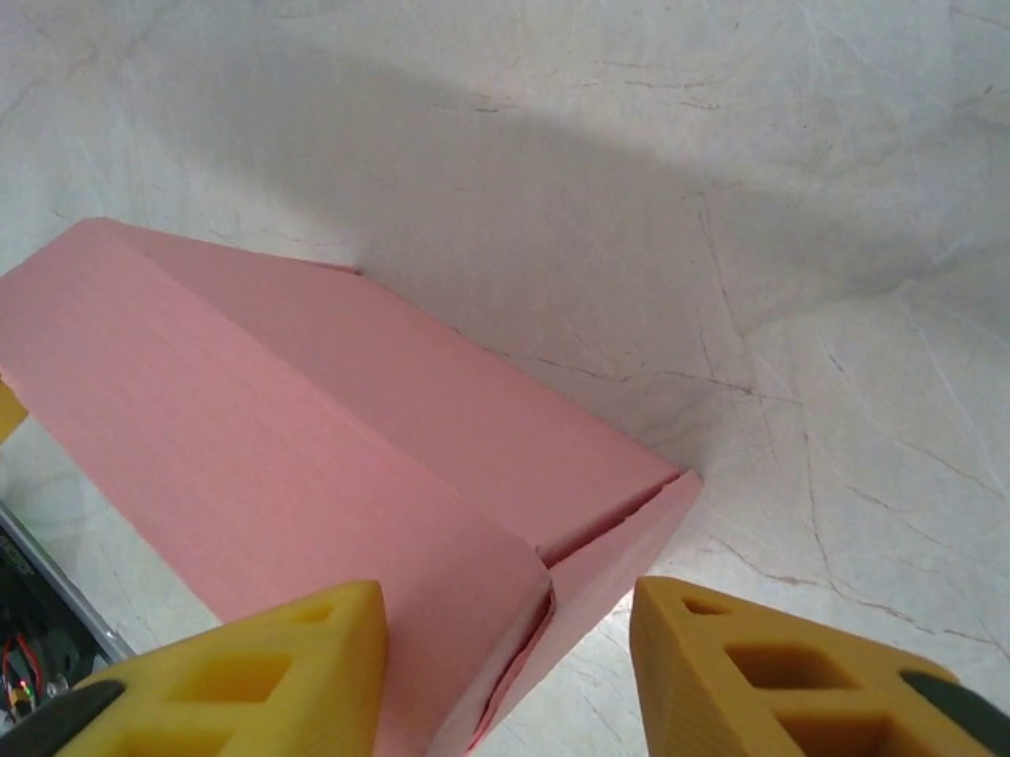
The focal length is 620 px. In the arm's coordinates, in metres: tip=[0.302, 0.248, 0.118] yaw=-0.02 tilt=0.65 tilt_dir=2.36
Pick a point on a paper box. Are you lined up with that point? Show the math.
Paper box: at (300, 437)
Spot straight below the gripper: (535, 593)
Gap right in the image ≈ -0.048 m
Gap up in the image ≈ 0.024 m
Image right, in the arm's axes = (cos(yaw), sin(yaw)) = (cos(-0.02), sin(-0.02)) = (1.000, -0.020)
Image up, in the arm's axes = (-sin(yaw), cos(yaw)) = (0.020, 1.000)
Move = gap right * image right + gap up * image up = -0.048 * (1.000, -0.020) + 0.024 * (0.020, 1.000) = (-0.048, 0.025) m
New position = tip + move = (0.302, 0.248) + (-0.048, 0.025) = (0.254, 0.273) m
Distance to move = sqrt((-0.048)^2 + 0.025^2) = 0.054 m
Lined up (within 0.02 m)? 0.054 >= 0.02, so no
